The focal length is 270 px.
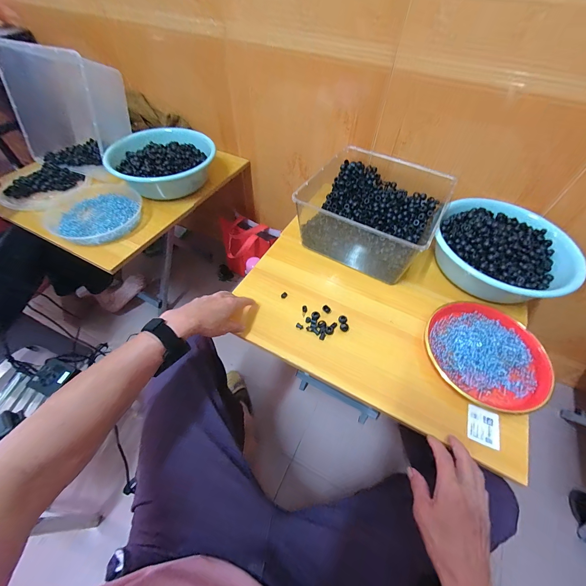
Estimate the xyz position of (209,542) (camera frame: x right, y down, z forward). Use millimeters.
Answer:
(-121, 361, 397)

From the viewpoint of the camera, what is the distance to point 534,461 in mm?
853

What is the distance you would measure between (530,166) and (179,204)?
0.859 metres

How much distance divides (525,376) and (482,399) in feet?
0.321

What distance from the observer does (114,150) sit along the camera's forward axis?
74.6 centimetres

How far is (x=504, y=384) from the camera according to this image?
0.490 meters

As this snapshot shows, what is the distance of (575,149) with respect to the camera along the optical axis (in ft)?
1.765

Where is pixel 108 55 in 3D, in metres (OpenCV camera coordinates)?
(-0.581, -0.746, 0.863)

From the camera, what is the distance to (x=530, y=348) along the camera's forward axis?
1.686 ft

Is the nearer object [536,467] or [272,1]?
[272,1]

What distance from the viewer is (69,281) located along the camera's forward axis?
94.5 centimetres

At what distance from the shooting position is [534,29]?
1.505 ft

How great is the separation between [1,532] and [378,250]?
25.57 inches

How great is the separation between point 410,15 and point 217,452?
2.781 ft

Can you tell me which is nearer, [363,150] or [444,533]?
[444,533]

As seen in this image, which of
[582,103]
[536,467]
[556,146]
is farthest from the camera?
[536,467]

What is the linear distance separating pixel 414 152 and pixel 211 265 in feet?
3.019

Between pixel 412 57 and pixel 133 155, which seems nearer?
pixel 412 57

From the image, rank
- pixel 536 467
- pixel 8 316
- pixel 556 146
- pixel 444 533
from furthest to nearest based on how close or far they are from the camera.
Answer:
pixel 536 467 > pixel 8 316 > pixel 556 146 > pixel 444 533

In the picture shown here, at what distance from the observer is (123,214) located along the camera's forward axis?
71.3 cm

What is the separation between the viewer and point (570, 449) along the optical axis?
0.829m

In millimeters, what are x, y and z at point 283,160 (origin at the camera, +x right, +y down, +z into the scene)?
(-29, -414, 858)

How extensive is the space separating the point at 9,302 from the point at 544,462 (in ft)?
5.045
